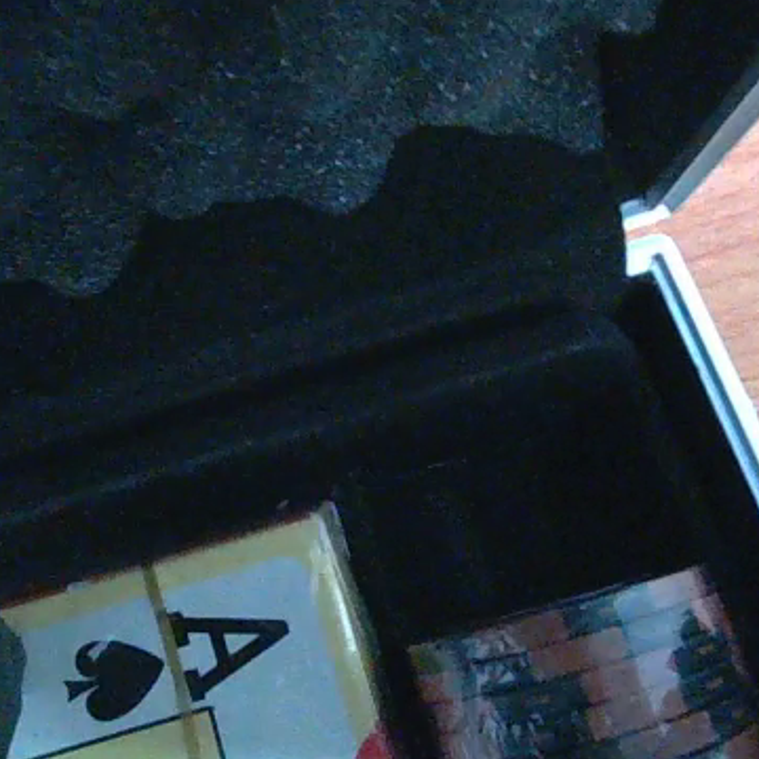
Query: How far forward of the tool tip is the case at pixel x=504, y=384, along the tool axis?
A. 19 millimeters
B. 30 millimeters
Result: A. 19 millimeters
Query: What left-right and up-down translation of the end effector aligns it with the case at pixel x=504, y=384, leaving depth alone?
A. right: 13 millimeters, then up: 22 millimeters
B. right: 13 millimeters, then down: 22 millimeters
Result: A. right: 13 millimeters, then up: 22 millimeters
